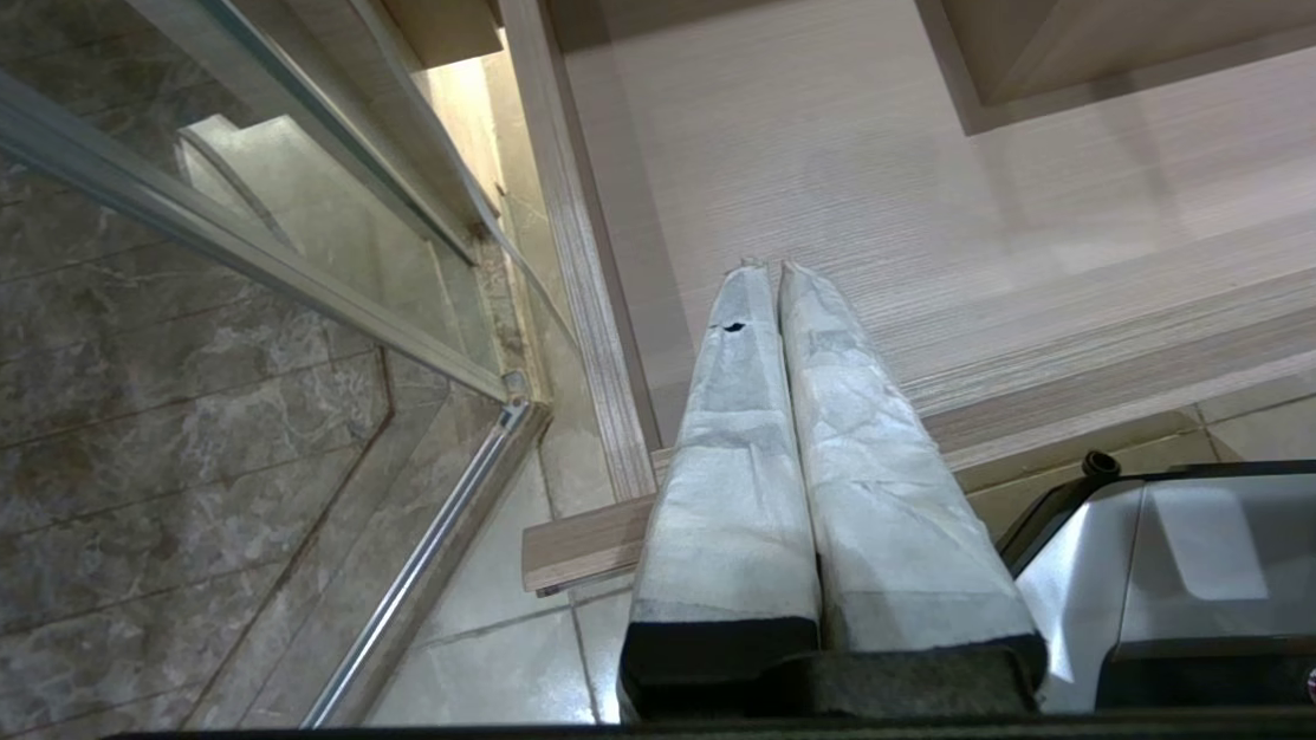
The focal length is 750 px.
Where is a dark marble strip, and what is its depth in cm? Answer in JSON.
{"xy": [182, 446], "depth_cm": 63.4}
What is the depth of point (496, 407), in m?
0.63
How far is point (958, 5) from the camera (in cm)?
45.6
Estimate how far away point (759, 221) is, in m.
0.44
